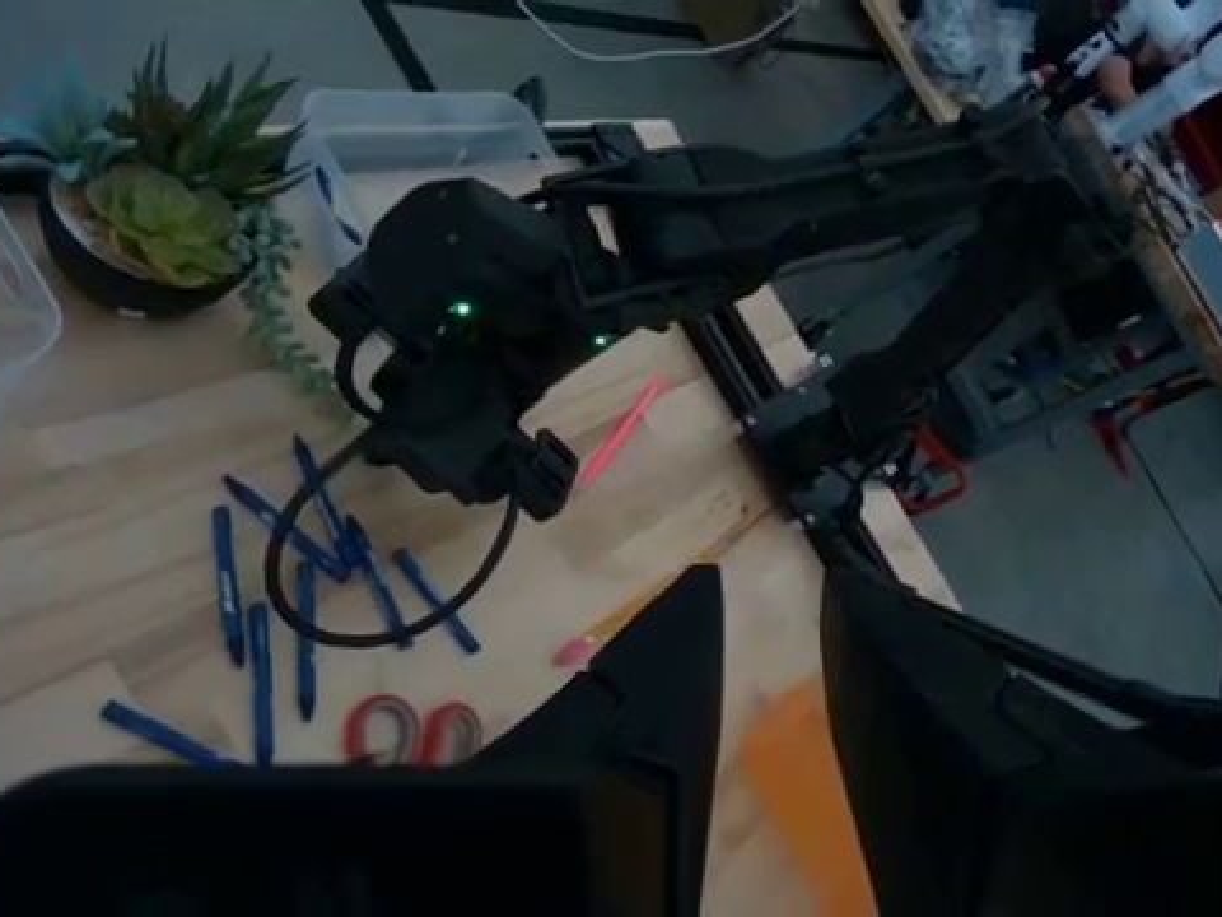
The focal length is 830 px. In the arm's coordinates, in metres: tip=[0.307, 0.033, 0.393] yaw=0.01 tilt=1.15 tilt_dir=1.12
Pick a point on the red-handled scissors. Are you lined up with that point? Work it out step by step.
Red-handled scissors: at (439, 737)
Spot straight below the gripper: (67, 902)
Gap right in the picture ≈ 0.148 m
Gap up in the picture ≈ 0.099 m
Picture right, in the arm's axes = (cos(yaw), sin(yaw)) = (cos(0.01), sin(0.01)) = (1.000, 0.010)
Picture up, in the arm's axes = (-sin(yaw), cos(yaw)) = (-0.010, 1.000)
Move = gap right × picture right + gap up × picture up = 0.148 × (1.000, 0.010) + 0.099 × (-0.010, 1.000) = (0.147, 0.100) m
Target = tip + move = (0.307, 0.033) + (0.147, 0.100) = (0.454, 0.133) m
Distance to move = √(0.147² + 0.100²) = 0.178 m
Lined up (within 0.02 m)? 0.178 ≥ 0.02, so no
